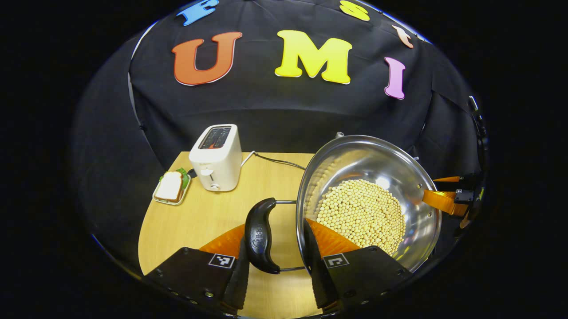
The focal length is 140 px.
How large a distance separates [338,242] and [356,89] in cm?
72.9

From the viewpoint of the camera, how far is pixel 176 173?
1.359 ft

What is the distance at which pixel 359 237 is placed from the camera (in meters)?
0.151

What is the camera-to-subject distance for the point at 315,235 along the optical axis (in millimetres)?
102

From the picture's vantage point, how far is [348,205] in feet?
0.619

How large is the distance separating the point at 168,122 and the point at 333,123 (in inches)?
33.97

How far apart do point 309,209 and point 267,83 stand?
585 mm

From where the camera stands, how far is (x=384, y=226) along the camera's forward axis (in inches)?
6.23

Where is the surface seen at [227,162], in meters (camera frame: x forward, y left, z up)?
(0.366, 0.152, 0.000)

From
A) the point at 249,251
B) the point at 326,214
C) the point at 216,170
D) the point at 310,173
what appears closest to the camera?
the point at 249,251

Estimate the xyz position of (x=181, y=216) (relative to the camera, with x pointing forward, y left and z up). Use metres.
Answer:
(0.337, 0.325, -0.197)

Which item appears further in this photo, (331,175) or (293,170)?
(293,170)

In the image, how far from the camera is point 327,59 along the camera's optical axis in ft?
1.486

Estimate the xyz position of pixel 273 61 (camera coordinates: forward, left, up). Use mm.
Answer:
(454, 42, 480)

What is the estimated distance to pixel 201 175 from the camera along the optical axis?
0.348 meters

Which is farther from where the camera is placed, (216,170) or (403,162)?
(216,170)

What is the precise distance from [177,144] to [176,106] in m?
0.240

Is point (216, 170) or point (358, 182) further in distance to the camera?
point (216, 170)

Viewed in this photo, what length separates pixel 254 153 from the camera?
0.597m

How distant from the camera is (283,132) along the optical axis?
0.694m

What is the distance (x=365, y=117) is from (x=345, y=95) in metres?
0.173

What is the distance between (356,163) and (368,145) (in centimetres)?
3.8

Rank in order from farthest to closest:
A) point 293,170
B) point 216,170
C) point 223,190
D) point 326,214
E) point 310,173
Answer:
point 293,170 > point 223,190 > point 216,170 > point 326,214 > point 310,173
